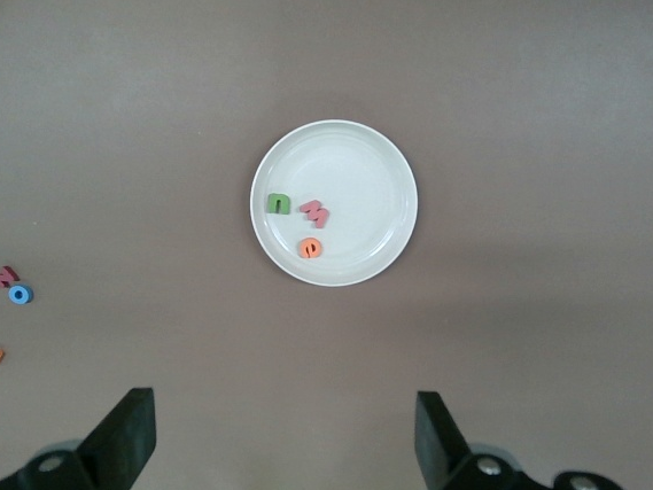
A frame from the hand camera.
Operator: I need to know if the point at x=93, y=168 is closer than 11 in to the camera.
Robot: no
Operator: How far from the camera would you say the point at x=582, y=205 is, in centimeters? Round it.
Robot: Along the camera's viewing axis, the point at x=582, y=205 is 56 cm out.
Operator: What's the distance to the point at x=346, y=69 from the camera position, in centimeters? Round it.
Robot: The point at x=346, y=69 is at a depth of 52 cm.
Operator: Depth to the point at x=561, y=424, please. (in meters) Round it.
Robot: The z-distance from the camera to the point at x=561, y=424 is 0.62 m.
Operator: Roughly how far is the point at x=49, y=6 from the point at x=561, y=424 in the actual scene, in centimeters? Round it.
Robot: Straight-line distance, the point at x=49, y=6 to the point at x=561, y=424: 84 cm.
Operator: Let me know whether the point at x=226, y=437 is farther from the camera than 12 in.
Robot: yes
